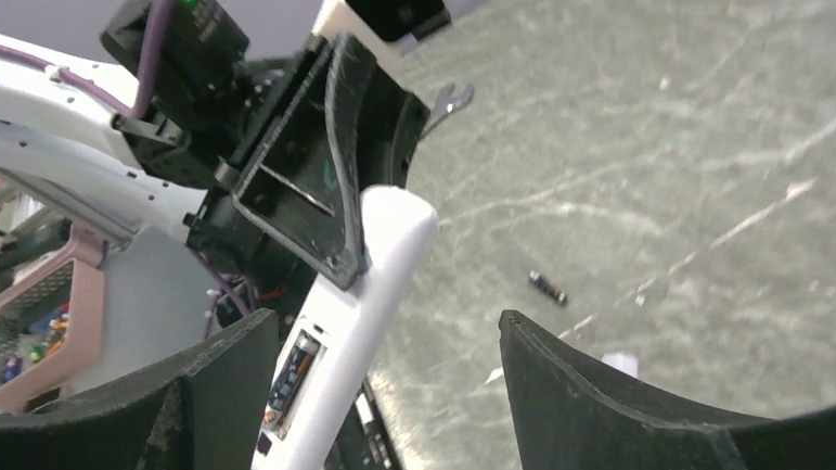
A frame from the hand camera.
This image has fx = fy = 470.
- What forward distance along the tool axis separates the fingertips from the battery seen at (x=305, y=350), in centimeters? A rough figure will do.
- Looks like 2cm.
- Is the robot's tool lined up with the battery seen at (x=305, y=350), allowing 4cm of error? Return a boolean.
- False
